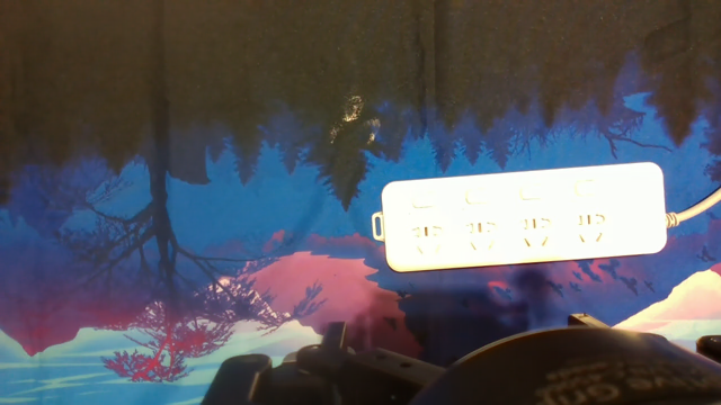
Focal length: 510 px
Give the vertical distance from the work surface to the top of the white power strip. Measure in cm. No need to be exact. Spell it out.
Three centimetres
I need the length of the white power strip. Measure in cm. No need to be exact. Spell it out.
Twenty-three centimetres
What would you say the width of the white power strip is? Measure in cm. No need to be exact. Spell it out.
Seven centimetres
